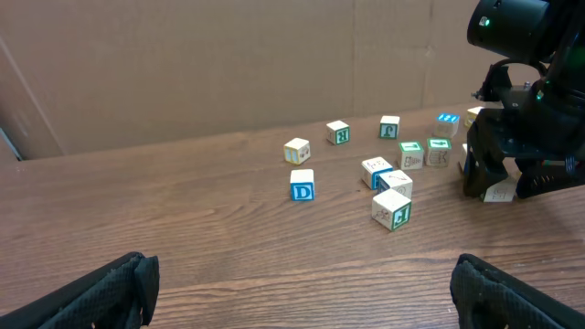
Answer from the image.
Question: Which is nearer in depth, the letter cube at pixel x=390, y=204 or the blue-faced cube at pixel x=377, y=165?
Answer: letter cube

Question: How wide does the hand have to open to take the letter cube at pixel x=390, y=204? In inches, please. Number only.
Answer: 1.9

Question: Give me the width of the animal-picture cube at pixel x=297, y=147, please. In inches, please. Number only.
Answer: 1.6

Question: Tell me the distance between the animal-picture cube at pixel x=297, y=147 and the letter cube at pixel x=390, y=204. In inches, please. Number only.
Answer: 7.2

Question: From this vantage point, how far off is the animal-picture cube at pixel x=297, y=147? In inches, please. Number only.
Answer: 18.2

